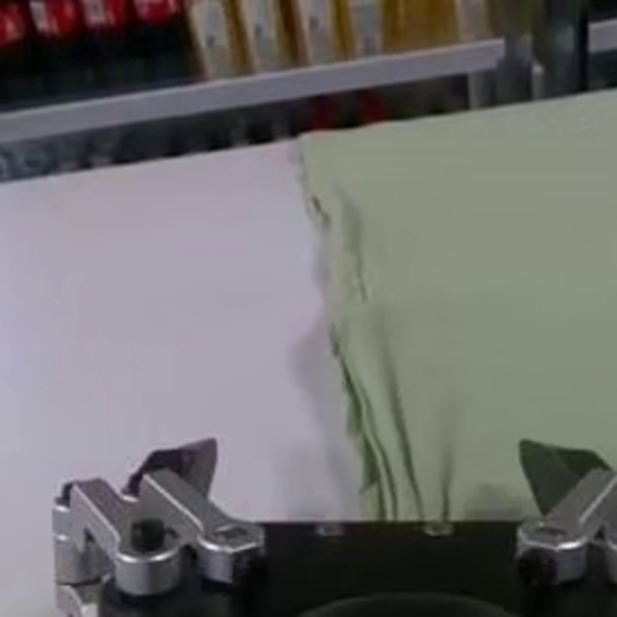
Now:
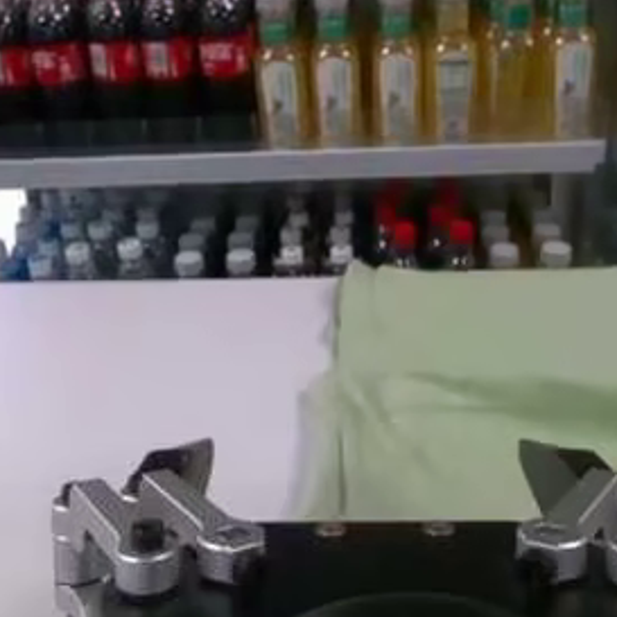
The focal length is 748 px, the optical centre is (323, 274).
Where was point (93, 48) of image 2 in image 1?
[33, 5]
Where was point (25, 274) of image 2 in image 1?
out of view
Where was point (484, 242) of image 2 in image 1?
hidden
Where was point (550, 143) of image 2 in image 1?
[456, 46]
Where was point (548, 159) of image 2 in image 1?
[457, 61]
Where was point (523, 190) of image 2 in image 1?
[443, 99]
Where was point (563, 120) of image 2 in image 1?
[466, 25]
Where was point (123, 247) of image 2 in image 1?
hidden
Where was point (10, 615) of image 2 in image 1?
[77, 347]
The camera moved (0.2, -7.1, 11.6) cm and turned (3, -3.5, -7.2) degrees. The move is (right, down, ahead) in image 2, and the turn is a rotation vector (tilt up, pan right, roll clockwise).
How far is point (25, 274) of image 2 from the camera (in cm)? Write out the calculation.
Same point in image 1: out of view, so can't triangulate
Depth ≈ 110.2 cm
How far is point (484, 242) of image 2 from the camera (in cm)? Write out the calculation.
Same point in image 1: hidden, so can't triangulate
Depth ≈ 105.0 cm
